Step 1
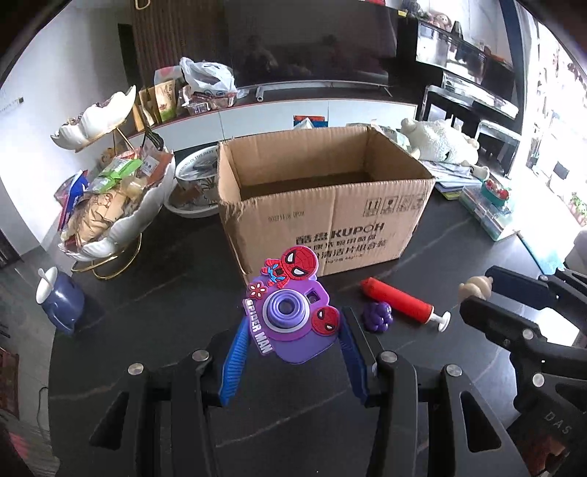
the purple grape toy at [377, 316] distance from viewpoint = 0.247 m
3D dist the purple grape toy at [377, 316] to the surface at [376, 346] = 0.178 m
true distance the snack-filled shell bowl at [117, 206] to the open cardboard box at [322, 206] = 0.304 m
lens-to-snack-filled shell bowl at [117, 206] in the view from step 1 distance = 0.263 m
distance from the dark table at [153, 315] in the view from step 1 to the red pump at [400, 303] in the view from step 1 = 0.342 m
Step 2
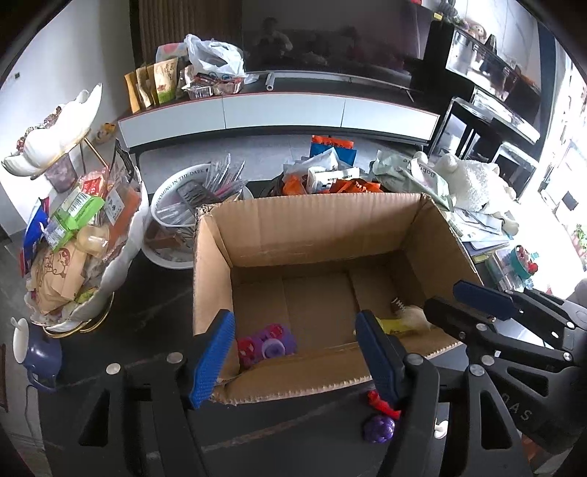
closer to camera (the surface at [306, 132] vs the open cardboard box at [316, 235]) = the open cardboard box at [316, 235]
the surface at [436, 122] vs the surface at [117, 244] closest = the surface at [117, 244]
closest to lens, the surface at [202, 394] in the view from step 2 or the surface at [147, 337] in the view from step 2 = the surface at [202, 394] in the view from step 2
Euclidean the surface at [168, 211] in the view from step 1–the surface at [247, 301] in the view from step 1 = 0.412 m
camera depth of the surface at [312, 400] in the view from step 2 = 0.226 m
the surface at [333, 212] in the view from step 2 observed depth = 0.201 m
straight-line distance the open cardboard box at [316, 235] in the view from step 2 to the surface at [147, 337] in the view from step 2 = 0.263 m
